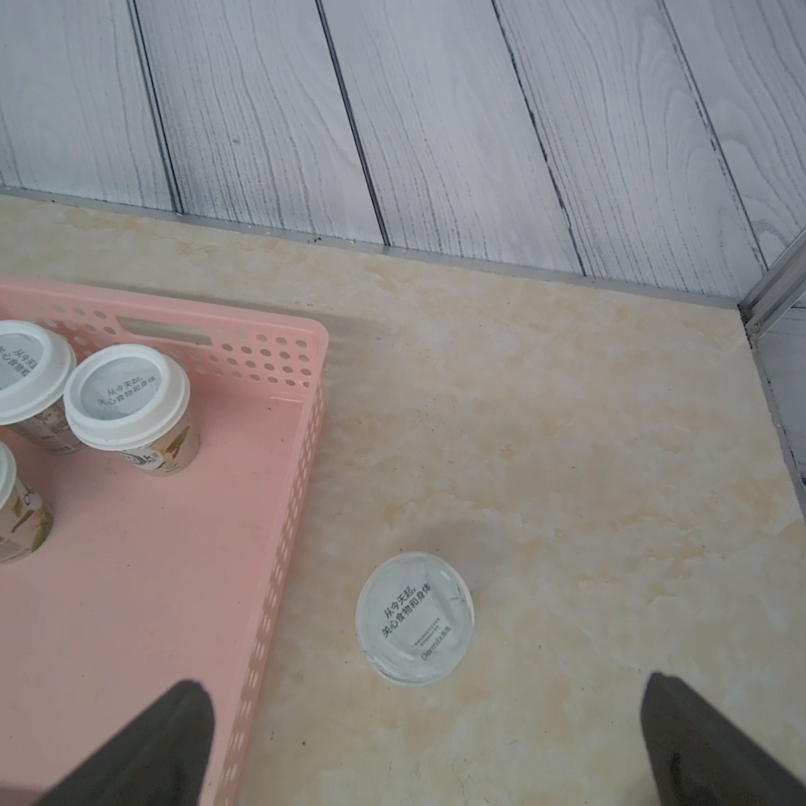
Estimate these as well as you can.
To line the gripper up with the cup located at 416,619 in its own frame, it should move 1 centimeter to the left and 13 centimeters down.
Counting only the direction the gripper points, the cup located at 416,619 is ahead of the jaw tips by 13 centimeters.
